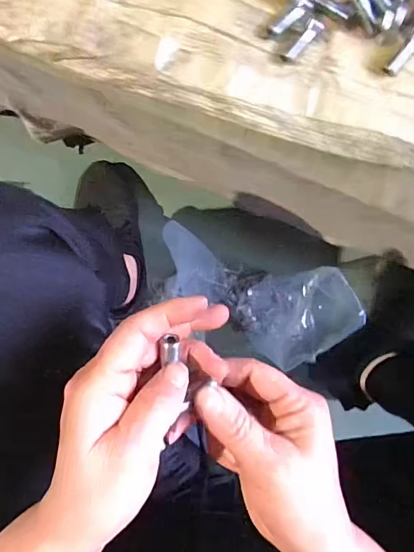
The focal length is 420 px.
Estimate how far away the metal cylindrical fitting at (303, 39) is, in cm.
33.3
